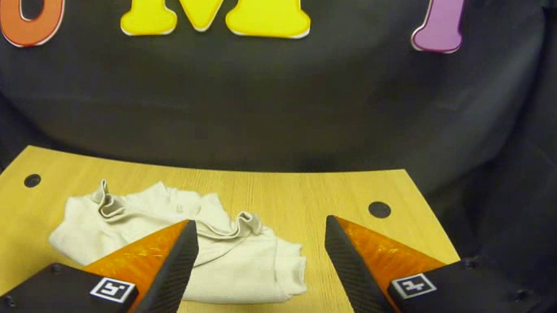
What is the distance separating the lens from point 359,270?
3.92 inches

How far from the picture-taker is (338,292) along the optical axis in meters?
0.31

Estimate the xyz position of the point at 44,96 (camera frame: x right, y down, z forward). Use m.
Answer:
(-0.433, -0.101, 0.326)

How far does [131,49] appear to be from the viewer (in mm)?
302

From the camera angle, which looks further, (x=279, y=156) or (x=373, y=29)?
(x=279, y=156)

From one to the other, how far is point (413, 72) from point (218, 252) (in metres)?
0.43

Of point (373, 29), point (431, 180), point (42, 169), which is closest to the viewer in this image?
point (373, 29)

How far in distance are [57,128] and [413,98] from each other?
26.56 inches

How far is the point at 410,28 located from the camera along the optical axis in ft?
1.01

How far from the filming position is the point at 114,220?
33.5 centimetres

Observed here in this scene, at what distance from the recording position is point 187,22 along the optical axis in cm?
28.6

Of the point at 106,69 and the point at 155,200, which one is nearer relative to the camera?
the point at 106,69

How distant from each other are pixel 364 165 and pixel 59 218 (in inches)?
23.00

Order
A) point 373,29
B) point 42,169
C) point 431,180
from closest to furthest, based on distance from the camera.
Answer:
point 373,29
point 42,169
point 431,180

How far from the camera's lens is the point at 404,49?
0.33 m

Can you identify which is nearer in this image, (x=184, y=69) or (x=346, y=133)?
(x=184, y=69)

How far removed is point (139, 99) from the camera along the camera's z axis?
36.3 centimetres

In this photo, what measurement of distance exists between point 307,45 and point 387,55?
0.13 meters

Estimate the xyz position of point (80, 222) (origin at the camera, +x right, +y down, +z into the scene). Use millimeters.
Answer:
(-297, 134, 306)

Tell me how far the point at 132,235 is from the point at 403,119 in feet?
1.60

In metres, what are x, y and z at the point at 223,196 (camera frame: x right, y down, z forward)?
(-0.093, 0.082, 0.445)

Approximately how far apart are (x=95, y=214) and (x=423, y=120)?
23.27 inches

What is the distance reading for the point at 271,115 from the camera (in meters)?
0.40
